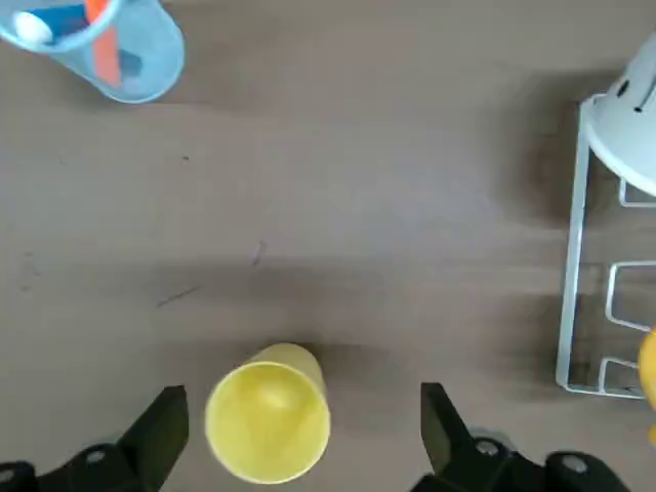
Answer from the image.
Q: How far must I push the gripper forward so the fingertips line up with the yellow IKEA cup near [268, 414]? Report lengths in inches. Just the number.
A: 5.3
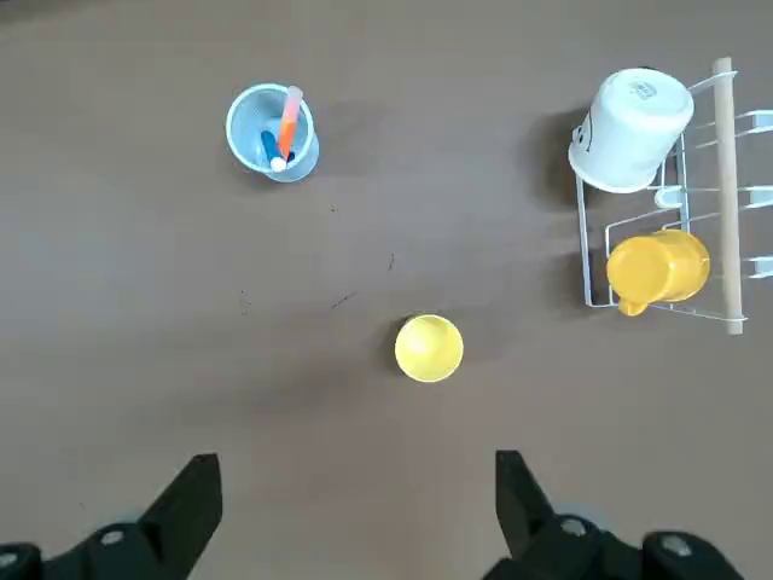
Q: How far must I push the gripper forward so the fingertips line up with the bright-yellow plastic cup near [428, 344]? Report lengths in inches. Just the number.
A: 15.1
